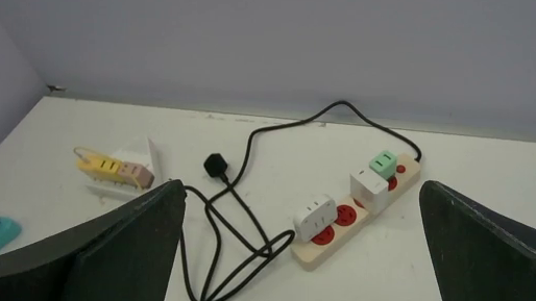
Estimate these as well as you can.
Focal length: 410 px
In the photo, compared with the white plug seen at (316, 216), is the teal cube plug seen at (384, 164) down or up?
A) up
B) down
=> A) up
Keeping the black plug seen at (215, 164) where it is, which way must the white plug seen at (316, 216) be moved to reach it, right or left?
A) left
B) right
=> A) left
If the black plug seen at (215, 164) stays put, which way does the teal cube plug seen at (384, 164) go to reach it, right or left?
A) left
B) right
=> A) left
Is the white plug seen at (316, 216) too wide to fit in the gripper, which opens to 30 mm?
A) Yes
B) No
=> A) Yes
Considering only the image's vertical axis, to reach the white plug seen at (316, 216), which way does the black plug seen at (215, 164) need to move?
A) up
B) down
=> B) down
